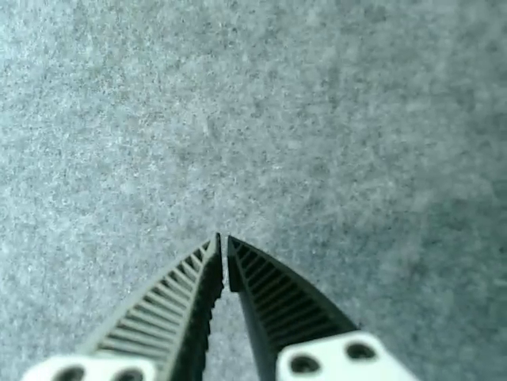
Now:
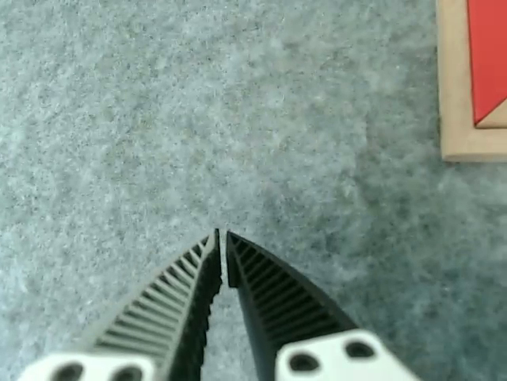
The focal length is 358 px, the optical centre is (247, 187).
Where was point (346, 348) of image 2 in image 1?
on the gripper
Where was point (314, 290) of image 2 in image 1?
on the gripper
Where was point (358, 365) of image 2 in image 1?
on the gripper
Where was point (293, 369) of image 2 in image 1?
on the gripper
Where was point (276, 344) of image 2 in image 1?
on the gripper
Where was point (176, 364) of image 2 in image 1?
on the gripper
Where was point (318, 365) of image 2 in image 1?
on the gripper
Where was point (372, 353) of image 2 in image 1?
on the gripper
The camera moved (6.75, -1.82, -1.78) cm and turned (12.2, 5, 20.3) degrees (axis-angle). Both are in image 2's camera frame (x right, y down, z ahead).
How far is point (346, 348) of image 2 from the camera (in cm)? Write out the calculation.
Same point in image 1: it moves with the camera, so can't triangulate
Depth ~ 7.5 cm
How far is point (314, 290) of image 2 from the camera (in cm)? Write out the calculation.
Same point in image 1: it moves with the camera, so can't triangulate
Depth ~ 9.6 cm
